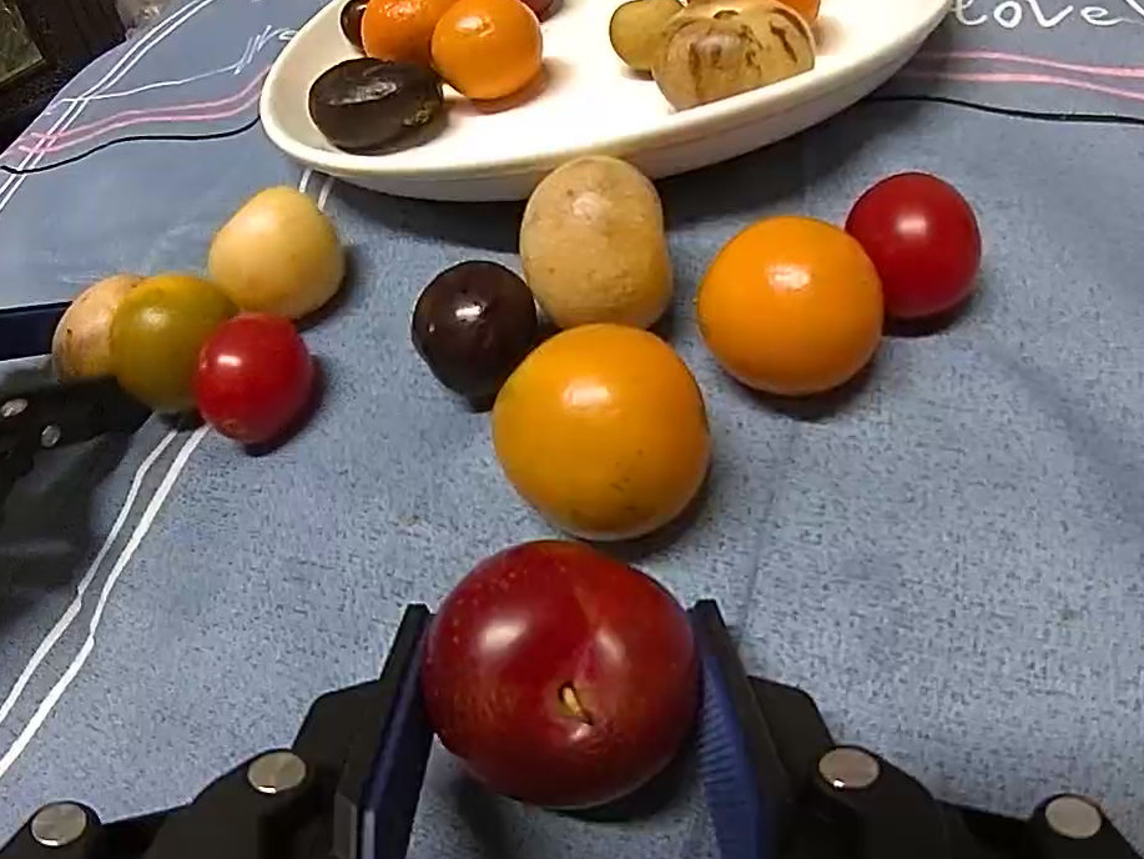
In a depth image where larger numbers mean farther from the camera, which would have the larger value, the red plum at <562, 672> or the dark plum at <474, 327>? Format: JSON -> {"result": "the dark plum"}
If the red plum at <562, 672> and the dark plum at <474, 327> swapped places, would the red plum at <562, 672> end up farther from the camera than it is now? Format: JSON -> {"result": "yes"}
